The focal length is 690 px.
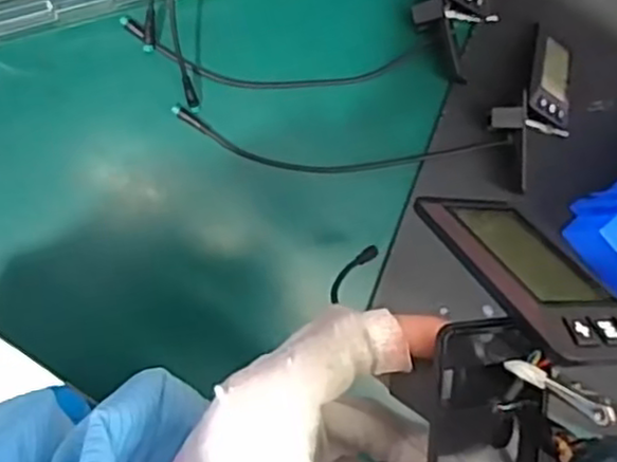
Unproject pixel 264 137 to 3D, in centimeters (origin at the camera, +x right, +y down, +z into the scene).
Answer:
(-3.8, -7.7, 56.6)

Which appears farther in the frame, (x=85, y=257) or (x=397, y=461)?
(x=85, y=257)

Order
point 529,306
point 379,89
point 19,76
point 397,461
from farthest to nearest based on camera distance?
point 379,89 > point 19,76 > point 397,461 > point 529,306

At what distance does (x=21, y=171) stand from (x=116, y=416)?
0.35 meters

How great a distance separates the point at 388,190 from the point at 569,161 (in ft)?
0.49

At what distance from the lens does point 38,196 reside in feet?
1.75

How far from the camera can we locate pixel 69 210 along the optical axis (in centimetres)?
54.7

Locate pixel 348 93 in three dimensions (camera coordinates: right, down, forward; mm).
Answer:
(32, -115, 579)

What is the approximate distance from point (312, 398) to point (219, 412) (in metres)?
0.03

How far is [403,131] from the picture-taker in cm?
58.4

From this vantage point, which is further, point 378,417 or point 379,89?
point 379,89

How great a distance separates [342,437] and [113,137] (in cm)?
36.7

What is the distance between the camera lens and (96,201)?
555mm

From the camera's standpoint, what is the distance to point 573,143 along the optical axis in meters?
0.61

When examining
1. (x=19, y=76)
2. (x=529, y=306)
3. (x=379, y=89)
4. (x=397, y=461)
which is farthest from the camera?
(x=379, y=89)

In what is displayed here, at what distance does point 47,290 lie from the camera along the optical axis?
541mm

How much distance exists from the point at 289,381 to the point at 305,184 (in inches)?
14.62

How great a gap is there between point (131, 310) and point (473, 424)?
37.7 cm

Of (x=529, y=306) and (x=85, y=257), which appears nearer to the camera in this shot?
(x=529, y=306)

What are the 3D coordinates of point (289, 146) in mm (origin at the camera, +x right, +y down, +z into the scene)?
(-17, -71, 572)

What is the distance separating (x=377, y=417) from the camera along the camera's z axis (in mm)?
264

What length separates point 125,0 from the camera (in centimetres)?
52.7

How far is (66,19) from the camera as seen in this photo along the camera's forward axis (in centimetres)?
51.3
